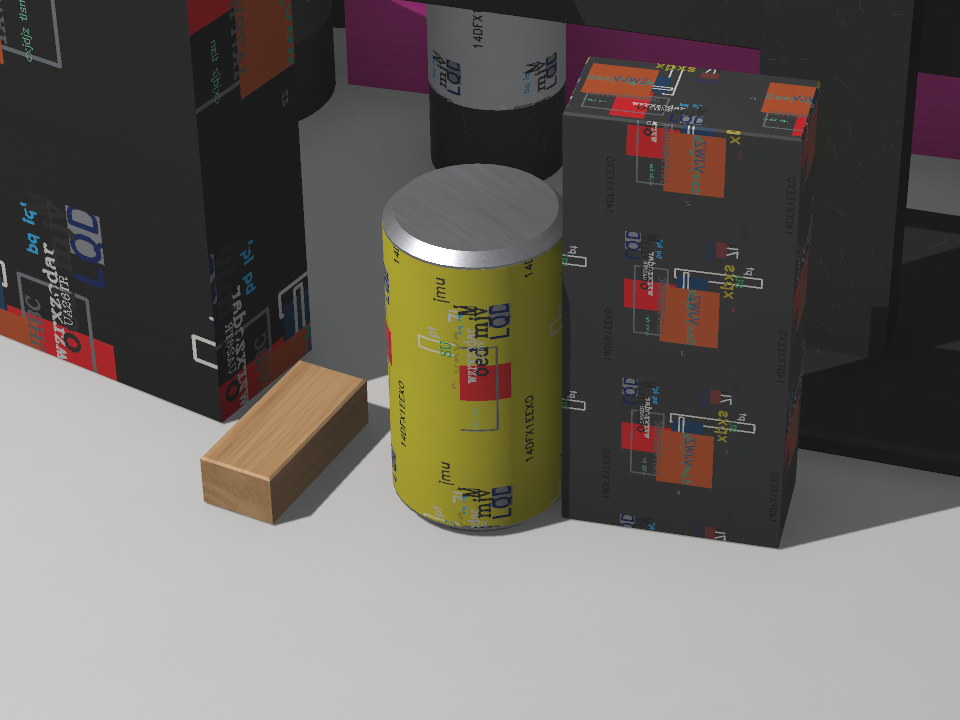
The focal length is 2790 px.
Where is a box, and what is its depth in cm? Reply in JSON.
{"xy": [685, 296], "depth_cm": 95.9}
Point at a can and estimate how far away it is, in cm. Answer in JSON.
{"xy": [475, 345], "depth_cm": 97.0}
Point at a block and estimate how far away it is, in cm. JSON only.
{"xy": [284, 441], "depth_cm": 103.3}
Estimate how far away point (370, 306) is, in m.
1.145
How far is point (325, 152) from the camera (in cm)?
124.6
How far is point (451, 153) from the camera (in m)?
1.216
